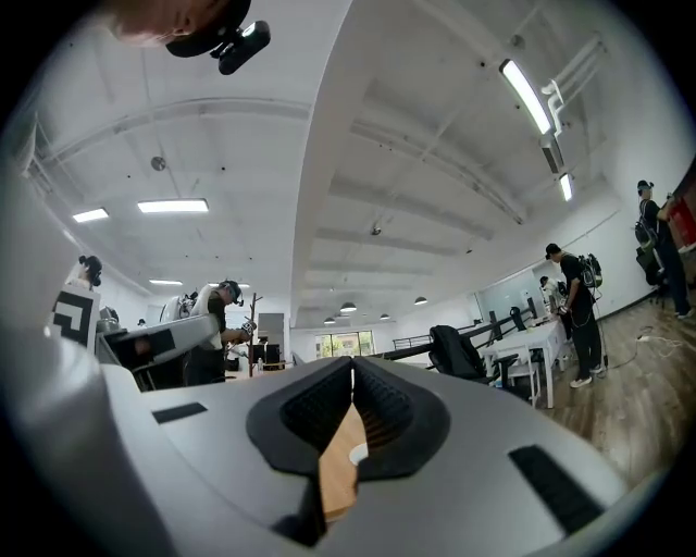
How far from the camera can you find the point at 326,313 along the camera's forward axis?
7069 mm

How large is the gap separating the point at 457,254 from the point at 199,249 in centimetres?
831.5

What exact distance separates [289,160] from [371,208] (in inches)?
70.32

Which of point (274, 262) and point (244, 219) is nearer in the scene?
point (244, 219)

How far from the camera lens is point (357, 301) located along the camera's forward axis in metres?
7.301

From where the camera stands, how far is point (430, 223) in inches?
150.95

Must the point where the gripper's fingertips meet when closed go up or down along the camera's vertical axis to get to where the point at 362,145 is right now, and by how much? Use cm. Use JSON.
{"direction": "up", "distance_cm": 191.1}

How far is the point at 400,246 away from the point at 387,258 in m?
0.775

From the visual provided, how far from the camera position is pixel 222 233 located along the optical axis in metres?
3.302

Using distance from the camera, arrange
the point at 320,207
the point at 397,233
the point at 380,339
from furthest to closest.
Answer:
the point at 380,339 → the point at 397,233 → the point at 320,207

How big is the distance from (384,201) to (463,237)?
10.742ft

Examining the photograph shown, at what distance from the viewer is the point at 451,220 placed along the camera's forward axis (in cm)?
370.2

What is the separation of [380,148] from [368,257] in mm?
3250

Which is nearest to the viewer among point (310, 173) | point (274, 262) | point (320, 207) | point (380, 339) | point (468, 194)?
point (310, 173)

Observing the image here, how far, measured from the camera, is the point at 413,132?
65.31 inches

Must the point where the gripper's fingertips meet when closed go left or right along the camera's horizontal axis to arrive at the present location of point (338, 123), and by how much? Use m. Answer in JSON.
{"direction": "left", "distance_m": 0.060}

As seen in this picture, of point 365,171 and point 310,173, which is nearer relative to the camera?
point 310,173

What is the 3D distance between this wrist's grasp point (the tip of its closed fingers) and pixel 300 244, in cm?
167.6

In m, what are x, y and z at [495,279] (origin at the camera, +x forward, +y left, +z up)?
(4.713, -5.038, -0.074)

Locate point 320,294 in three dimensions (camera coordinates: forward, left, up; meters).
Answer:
(6.536, 1.262, -0.698)

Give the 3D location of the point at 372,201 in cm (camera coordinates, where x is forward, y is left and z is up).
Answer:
(286.7, -38.3, 138.3)

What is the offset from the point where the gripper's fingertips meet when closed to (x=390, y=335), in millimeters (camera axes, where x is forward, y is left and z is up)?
(6749, -1718, -2505)

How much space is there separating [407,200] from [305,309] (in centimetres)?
578.2

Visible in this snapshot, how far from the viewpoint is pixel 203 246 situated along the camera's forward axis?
11.682 feet

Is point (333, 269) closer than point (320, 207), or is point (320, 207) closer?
point (320, 207)

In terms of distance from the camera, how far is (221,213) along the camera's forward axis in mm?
2788

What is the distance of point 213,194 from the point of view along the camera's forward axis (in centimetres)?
231.9
